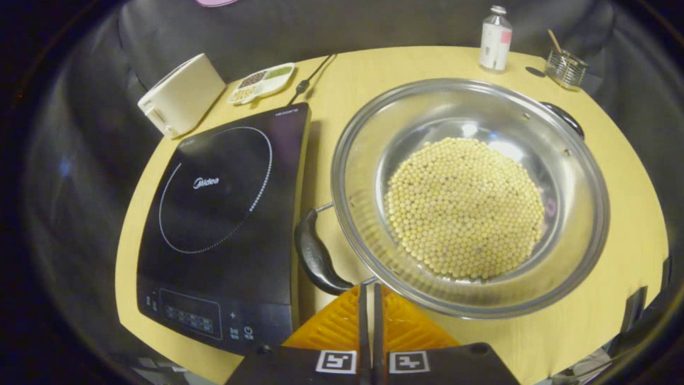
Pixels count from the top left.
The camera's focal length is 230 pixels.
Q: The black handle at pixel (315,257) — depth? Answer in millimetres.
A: approximately 159 millimetres
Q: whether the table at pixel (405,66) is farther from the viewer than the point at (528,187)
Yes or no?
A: yes
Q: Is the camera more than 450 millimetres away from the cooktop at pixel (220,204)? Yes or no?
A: no
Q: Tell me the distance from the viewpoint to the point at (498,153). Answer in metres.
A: approximately 0.230 metres
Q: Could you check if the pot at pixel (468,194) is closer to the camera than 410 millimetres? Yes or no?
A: yes
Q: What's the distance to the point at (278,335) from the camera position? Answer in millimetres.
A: approximately 146 millimetres
